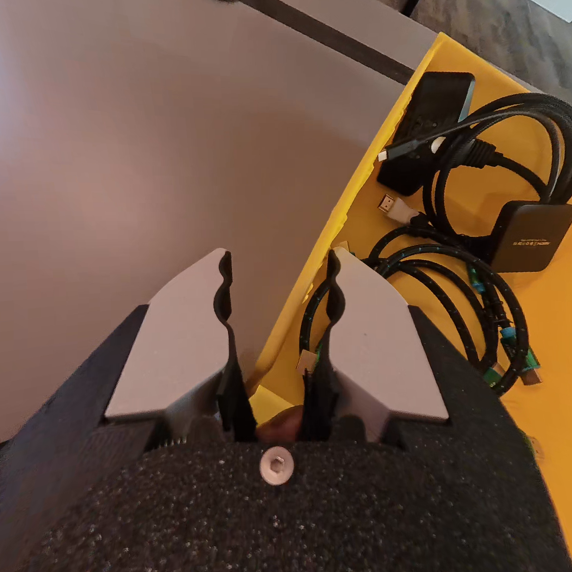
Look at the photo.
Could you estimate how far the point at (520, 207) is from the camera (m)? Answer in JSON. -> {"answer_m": 0.211}
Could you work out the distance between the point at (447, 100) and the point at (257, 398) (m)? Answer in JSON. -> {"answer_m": 0.252}
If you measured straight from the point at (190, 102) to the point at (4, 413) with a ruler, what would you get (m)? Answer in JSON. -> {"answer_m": 0.255}
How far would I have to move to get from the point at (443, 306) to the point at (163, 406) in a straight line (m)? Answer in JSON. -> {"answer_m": 0.238}
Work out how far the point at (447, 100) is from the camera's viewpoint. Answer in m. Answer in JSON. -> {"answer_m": 0.208}
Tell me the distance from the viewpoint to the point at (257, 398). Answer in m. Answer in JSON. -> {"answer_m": 0.174}
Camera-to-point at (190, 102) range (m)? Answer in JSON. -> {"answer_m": 0.243}
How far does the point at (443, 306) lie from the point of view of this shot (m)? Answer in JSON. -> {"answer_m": 0.241}
